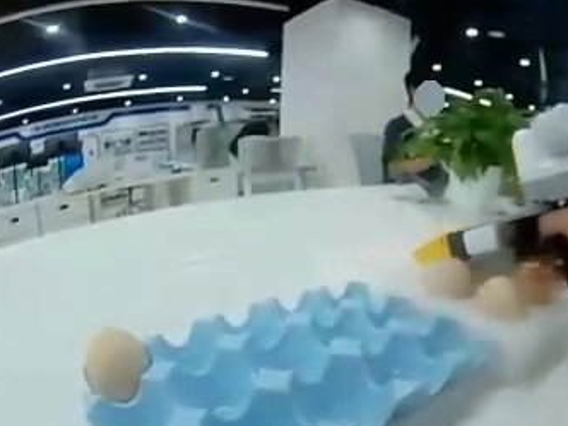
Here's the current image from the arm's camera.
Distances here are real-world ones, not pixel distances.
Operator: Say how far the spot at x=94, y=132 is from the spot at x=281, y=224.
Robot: about 655.1cm
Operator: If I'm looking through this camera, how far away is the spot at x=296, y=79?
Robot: about 401.0cm
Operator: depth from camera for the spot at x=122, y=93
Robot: about 593.6cm
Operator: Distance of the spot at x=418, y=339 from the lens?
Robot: about 20.6cm
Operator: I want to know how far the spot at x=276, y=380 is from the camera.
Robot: about 16.3cm
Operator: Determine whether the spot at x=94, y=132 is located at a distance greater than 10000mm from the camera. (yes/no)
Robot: no
